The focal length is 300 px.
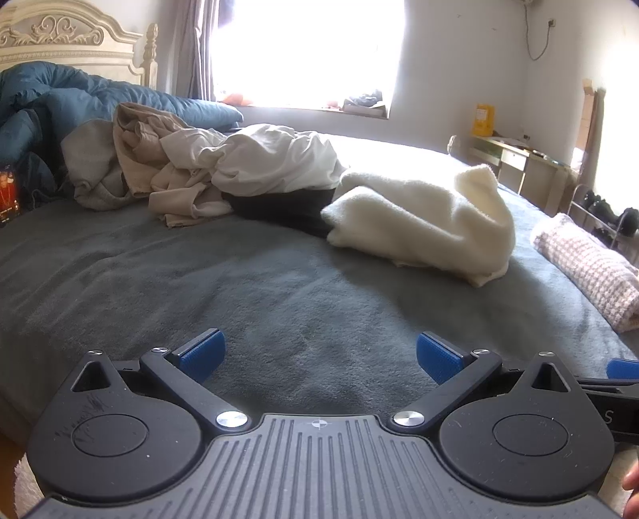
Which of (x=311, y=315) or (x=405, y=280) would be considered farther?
(x=405, y=280)

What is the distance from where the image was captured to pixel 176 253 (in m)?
0.300

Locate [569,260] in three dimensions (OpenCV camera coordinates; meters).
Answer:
(0.382, -0.001, 0.343)

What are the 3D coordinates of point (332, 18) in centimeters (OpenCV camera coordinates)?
(10.3, -220.6, 204.9)

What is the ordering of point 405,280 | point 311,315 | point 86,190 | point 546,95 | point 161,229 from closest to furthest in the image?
point 311,315
point 405,280
point 161,229
point 86,190
point 546,95

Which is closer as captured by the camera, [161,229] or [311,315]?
[311,315]

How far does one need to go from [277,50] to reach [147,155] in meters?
2.348

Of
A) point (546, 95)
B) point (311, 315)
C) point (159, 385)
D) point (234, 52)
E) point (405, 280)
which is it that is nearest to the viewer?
point (159, 385)

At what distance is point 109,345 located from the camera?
7.29 inches

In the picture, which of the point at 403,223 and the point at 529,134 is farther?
the point at 529,134

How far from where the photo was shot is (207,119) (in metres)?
1.240

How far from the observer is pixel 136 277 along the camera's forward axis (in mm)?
258

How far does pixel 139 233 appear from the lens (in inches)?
13.89

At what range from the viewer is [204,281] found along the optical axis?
10.12 inches

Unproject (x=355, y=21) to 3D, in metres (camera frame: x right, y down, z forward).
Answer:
(0.309, -2.195, 2.079)

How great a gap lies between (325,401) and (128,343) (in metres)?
0.152

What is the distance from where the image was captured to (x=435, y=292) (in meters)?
0.282

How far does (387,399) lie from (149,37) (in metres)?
2.237

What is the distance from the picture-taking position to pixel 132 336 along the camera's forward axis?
194 mm

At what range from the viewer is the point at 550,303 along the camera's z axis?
0.282 m

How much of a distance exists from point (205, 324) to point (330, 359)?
9.7 centimetres

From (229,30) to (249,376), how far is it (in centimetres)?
270.2

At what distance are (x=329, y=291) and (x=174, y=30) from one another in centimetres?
248.3
